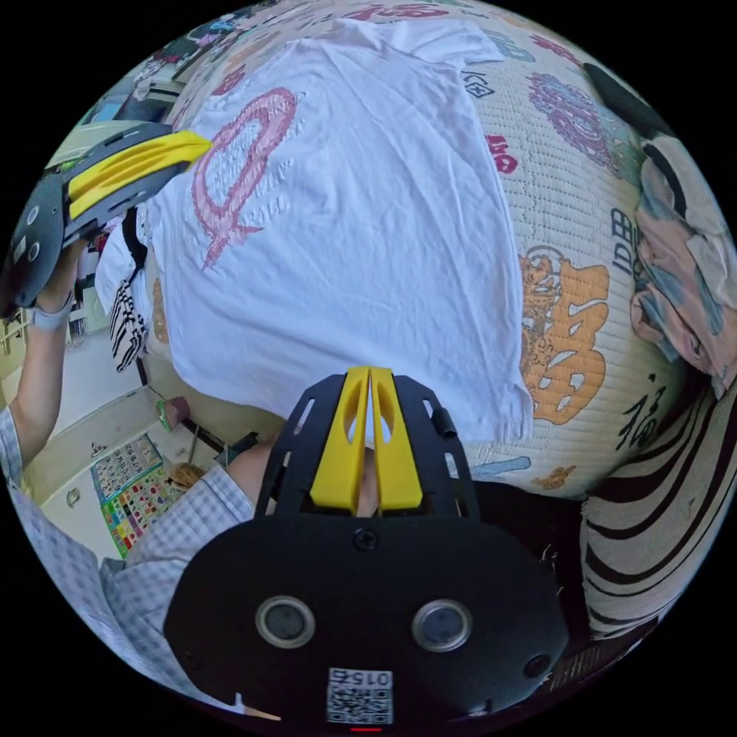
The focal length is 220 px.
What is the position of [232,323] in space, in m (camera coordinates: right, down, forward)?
(-0.182, -0.068, 0.245)

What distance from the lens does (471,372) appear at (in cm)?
17.2

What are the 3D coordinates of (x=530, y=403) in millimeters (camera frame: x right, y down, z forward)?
(142, 25, 160)

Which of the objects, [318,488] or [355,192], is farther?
[355,192]

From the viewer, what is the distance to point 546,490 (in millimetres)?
187

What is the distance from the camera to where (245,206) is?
0.581 ft

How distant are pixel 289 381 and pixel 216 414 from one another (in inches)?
53.70

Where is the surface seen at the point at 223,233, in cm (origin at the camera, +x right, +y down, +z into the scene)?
(-18.7, -17.9, 20.1)

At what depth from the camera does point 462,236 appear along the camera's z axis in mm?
135

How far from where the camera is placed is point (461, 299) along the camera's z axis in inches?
6.05

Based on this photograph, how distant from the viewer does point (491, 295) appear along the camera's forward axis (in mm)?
144

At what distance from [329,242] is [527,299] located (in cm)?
17.2

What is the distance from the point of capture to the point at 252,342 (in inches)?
9.58

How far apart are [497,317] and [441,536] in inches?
6.22

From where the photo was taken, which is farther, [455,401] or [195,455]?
[195,455]

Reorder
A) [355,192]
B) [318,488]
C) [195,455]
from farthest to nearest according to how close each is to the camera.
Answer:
[195,455]
[355,192]
[318,488]

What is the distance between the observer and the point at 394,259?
0.522ft

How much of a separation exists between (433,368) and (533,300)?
0.333 ft

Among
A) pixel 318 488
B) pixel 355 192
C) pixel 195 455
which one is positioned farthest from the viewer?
pixel 195 455

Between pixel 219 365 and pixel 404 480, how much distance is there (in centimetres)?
33.4

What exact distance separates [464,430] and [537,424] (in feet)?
0.235

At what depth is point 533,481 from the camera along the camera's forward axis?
7.45 inches

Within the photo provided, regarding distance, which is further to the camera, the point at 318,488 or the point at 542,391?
the point at 542,391
